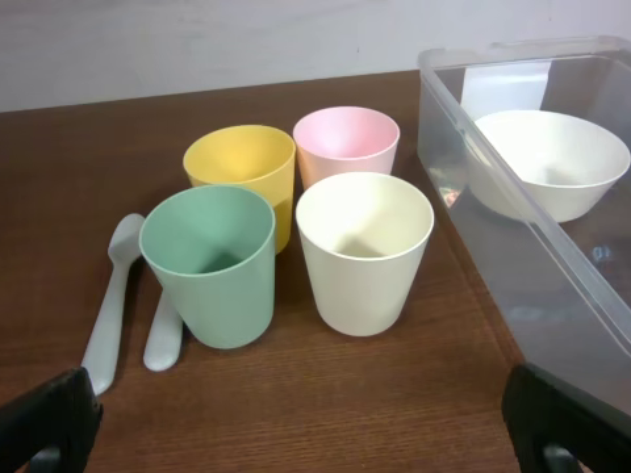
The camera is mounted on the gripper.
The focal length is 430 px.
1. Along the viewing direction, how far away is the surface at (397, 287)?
That's 236mm.
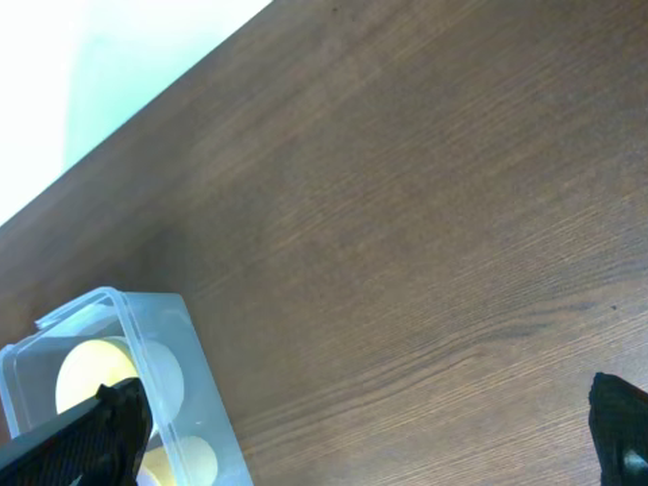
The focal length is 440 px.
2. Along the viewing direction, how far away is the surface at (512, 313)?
That's 358mm.
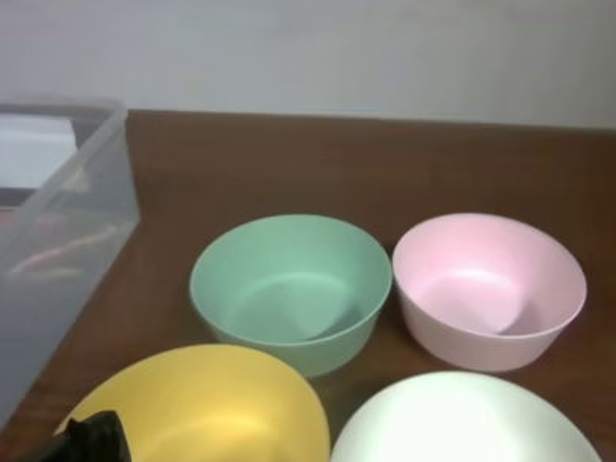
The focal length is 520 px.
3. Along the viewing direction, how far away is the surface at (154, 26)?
That's 588mm.
